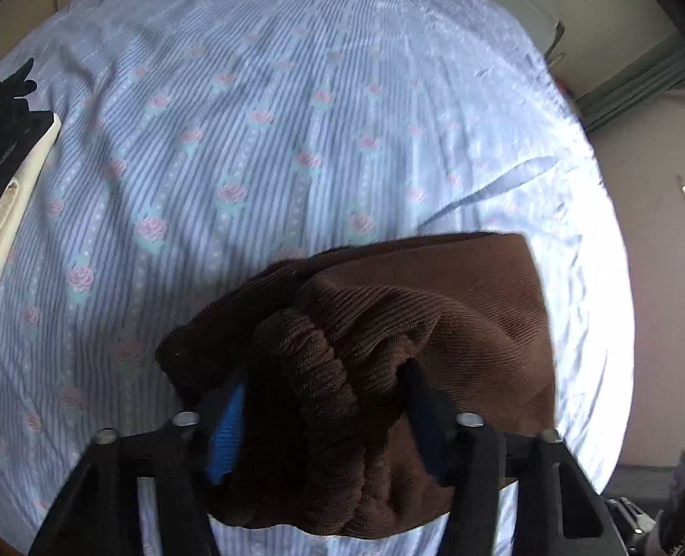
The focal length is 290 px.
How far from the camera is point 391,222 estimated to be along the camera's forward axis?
243 millimetres

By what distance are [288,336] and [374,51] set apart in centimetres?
39.3

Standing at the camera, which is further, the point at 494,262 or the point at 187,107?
the point at 187,107

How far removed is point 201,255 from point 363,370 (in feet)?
0.463

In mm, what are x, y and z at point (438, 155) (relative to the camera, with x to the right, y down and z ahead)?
(107, -135, 289)

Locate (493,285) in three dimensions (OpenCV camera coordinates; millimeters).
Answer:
(90, 4, 157)

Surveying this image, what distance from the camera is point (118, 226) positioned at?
6.38 inches

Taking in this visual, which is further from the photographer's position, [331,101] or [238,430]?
[331,101]

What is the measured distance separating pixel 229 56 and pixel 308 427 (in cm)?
33.8

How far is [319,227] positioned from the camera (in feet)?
0.717

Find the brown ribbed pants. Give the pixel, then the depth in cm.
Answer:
(426, 329), 10.9 cm

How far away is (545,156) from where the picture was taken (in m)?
0.432

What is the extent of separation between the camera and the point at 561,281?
34.7 cm

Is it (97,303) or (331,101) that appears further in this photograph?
(331,101)

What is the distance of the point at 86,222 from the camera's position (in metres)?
0.152

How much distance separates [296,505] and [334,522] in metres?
0.018

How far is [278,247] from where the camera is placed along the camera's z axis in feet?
0.668

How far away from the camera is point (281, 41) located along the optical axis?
25.7 cm
